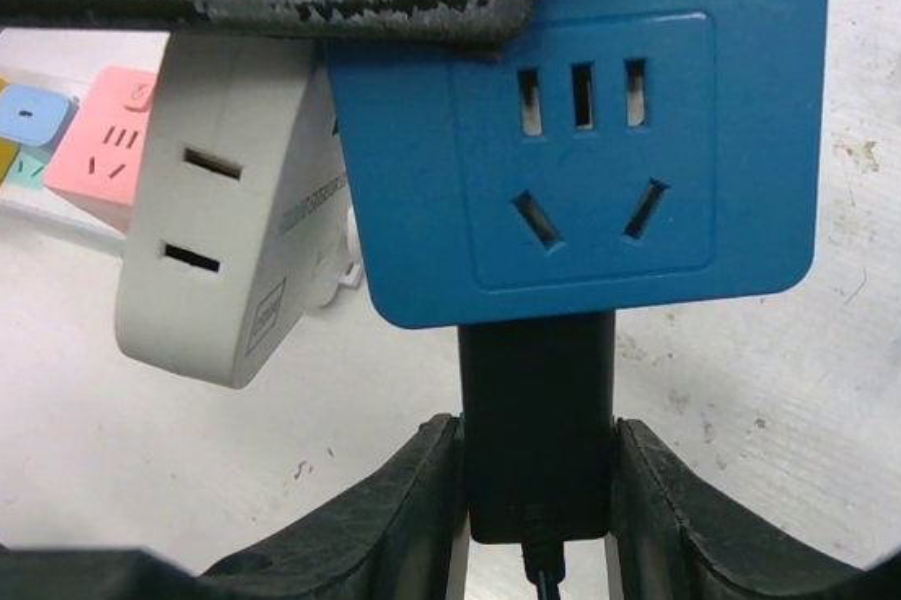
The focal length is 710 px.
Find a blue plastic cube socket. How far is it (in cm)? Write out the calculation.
Pixel: (584, 162)
Opposite edges: (345, 155), (820, 107)
Span in pixels = sqrt((820 - 345)^2 + (155 - 107)^2) = 477 px
Real span ≈ 5.8 cm
Distance = focal length * real span / span in pixels = 710 * 5.8 / 477 = 8.6 cm
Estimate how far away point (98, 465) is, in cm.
34.3
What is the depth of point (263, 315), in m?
0.099
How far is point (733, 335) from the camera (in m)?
0.295
